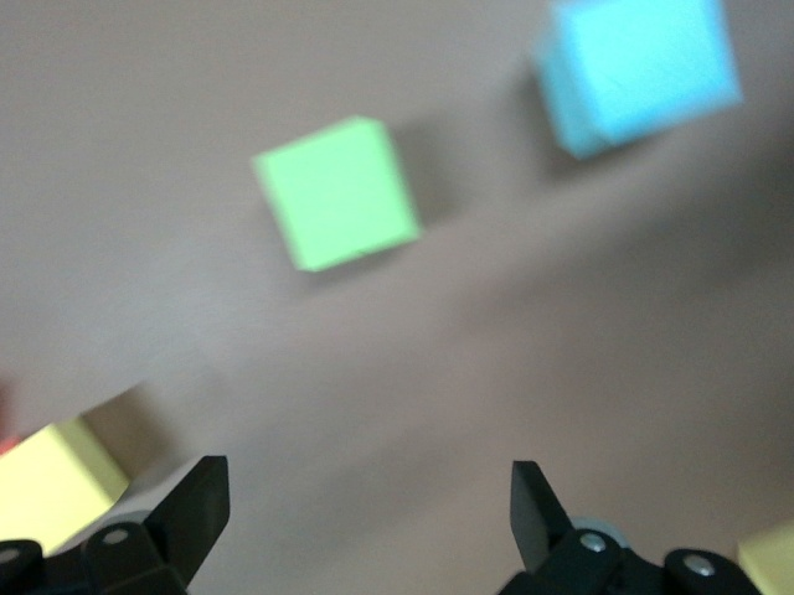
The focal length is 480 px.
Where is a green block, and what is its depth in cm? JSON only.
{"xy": [338, 192], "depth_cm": 23.4}
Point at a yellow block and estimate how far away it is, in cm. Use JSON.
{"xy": [62, 480], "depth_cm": 28.9}
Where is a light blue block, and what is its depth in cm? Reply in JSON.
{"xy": [629, 67], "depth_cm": 20.6}
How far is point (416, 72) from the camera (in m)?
0.278
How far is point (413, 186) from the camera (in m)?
0.290
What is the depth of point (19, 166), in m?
0.315
